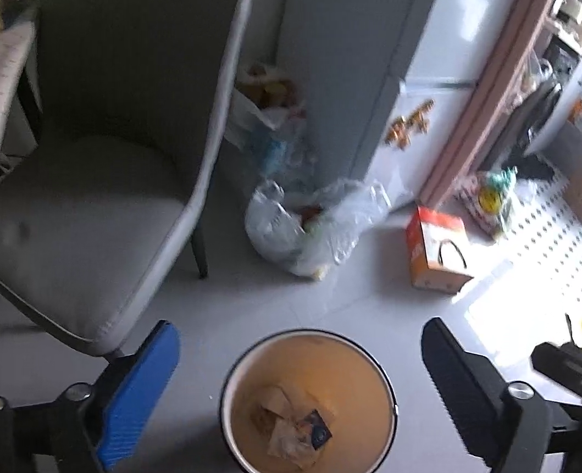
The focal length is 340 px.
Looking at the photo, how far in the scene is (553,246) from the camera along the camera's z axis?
1384 millimetres

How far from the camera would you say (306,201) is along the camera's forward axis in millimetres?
963

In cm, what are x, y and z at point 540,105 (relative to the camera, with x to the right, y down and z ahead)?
(116.9, -61.2, 117.9)

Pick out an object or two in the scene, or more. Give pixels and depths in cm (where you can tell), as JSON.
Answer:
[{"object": "round bin", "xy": [244, 408]}, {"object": "small dark packet", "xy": [320, 432], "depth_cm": 56.4}, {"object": "grey padded chair", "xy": [123, 144], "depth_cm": 60.9}, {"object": "fridge", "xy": [409, 18], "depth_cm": 60.9}, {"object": "orange box", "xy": [436, 254], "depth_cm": 102.2}]

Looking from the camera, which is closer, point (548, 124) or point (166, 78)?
point (166, 78)

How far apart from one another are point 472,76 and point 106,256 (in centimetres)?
105.5

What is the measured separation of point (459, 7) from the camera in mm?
587

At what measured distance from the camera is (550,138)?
182.4 centimetres

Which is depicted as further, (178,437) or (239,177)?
(239,177)

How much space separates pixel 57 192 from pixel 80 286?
212 mm

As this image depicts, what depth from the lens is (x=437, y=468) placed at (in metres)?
0.706

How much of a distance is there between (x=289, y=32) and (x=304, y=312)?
881 millimetres

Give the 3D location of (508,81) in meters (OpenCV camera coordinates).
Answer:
(0.688, -0.490, 0.826)

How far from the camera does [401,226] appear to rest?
1233 mm

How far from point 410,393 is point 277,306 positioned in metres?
0.461

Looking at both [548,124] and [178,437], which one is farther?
[548,124]

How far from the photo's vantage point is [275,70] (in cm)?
102.6

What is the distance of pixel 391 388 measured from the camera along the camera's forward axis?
432 millimetres
